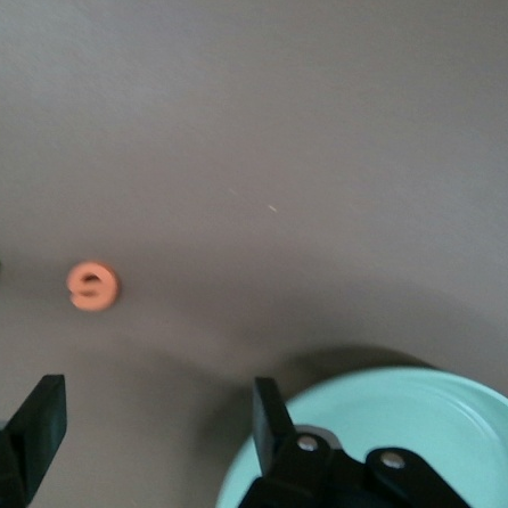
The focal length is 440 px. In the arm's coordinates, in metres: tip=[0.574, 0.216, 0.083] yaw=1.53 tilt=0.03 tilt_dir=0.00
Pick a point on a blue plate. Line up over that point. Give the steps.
Blue plate: pixel (473, 434)
Where the gripper would land: (170, 320)
Offset right in the picture ≈ 0.174 m
Offset up in the picture ≈ -0.068 m
Picture right, in the arm's axes = (cos(yaw), sin(yaw)) = (cos(1.53), sin(1.53)) = (0.041, 0.999)
Picture up, in the arm's axes = (-sin(yaw), cos(yaw)) = (-0.999, 0.041)
Move = offset right * picture right + offset up * picture up = 0.174 * (0.041, 0.999) + (-0.068) * (-0.999, 0.041) = (0.075, 0.171) m
New position = tip + move = (0.574, 0.216) + (0.075, 0.171) = (0.649, 0.387) m
Length of the move = sqrt(0.075^2 + 0.171^2) = 0.187 m
Lined up already (within 0.02 m)? 0.187 >= 0.02, so no
